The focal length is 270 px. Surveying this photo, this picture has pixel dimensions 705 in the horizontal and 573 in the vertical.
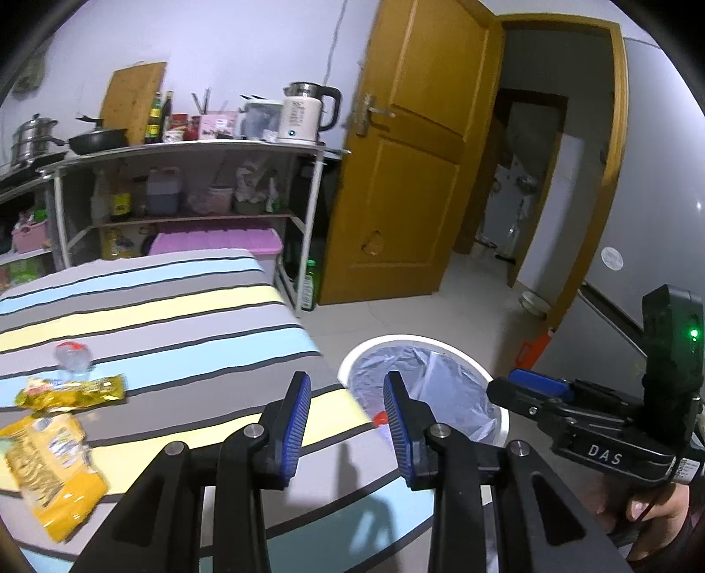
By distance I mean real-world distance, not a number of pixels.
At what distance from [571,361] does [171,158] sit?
5.258 feet

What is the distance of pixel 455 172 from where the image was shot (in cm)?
122.0

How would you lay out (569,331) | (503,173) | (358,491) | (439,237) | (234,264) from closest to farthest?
(358,491)
(234,264)
(569,331)
(439,237)
(503,173)

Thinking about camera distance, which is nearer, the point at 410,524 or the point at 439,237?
the point at 410,524

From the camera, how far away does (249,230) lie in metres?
1.107

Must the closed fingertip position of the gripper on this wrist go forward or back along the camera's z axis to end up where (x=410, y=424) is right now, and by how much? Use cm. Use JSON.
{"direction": "back", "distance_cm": 4.8}

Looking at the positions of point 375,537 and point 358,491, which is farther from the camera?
point 358,491

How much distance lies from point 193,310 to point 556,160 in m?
2.650

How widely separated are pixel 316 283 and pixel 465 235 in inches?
83.33

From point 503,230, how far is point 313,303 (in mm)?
3005

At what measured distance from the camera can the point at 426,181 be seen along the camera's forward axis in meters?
1.178

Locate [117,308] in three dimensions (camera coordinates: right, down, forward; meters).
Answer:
(-0.311, 0.001, 0.264)

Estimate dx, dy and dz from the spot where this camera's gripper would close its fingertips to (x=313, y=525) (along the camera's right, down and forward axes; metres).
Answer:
(-0.024, 0.114, 0.010)

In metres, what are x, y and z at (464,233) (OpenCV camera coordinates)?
(1.223, -0.790, 2.637)

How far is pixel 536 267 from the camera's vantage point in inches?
79.79

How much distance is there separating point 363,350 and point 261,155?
3.130ft

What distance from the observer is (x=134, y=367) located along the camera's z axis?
207mm

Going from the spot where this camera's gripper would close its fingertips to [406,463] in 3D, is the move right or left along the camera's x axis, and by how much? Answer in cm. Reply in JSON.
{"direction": "right", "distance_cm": 1.7}

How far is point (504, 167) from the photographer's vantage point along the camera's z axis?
8.122 feet

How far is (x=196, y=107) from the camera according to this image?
82.2 cm

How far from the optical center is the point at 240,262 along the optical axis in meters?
0.436

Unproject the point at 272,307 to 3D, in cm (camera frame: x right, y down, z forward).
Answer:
(-10.1, 0.0, 34.7)

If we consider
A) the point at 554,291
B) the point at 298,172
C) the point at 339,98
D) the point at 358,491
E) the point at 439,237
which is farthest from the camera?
the point at 554,291

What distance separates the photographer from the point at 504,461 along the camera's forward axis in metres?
0.063

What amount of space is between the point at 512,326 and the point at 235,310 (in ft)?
5.853

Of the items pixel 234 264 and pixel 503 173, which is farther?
pixel 503 173

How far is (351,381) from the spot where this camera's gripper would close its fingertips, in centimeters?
24.4
